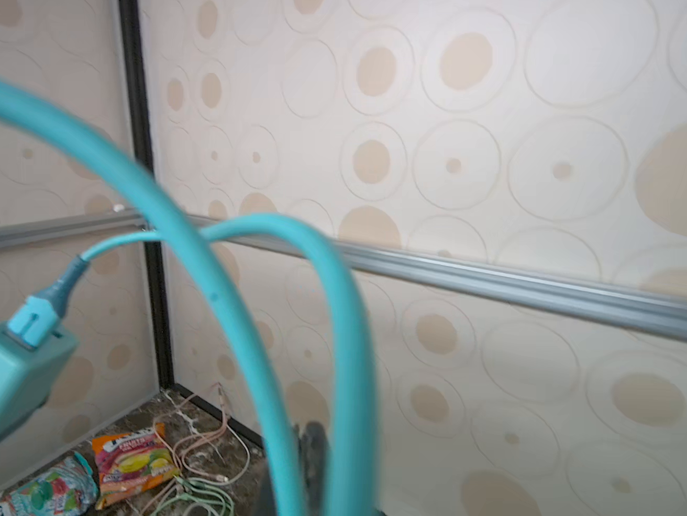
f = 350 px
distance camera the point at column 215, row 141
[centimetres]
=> 65.0 centimetres
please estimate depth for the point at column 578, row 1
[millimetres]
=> 368 millimetres
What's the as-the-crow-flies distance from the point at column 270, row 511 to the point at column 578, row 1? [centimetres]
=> 48.0 centimetres
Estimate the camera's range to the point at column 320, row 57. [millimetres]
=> 507 millimetres
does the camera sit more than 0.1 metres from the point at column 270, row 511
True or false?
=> false
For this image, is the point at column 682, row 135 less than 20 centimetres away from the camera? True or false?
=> false
